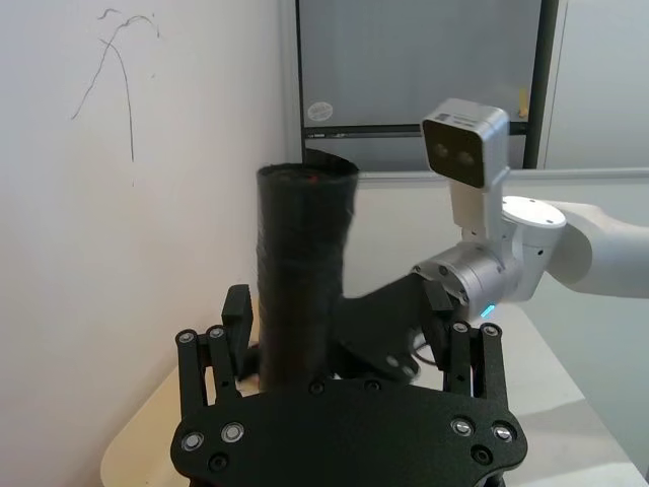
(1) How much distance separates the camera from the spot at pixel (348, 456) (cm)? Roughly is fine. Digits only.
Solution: 10
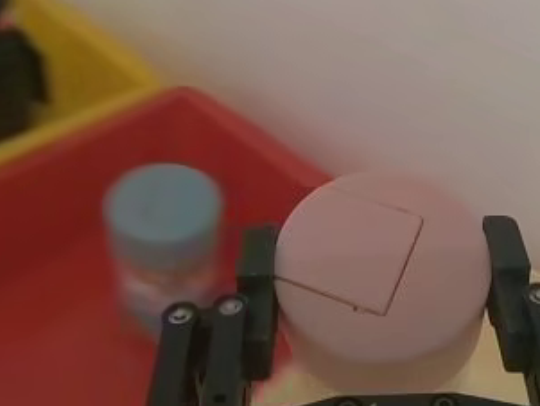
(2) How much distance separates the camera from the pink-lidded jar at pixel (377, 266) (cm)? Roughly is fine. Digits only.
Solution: 16
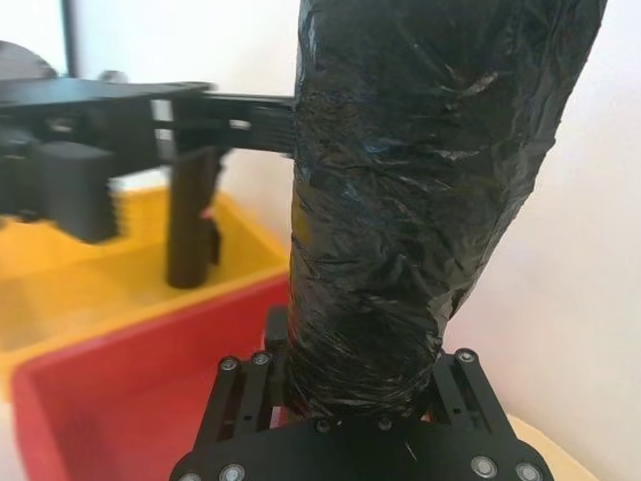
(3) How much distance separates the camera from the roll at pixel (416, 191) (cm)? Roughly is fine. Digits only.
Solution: 8
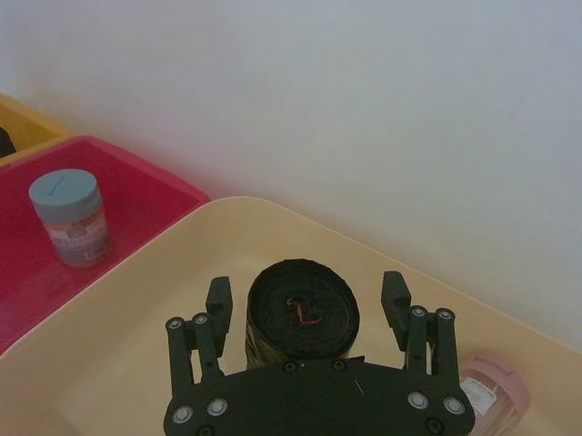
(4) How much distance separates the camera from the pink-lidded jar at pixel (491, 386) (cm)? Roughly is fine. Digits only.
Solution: 26
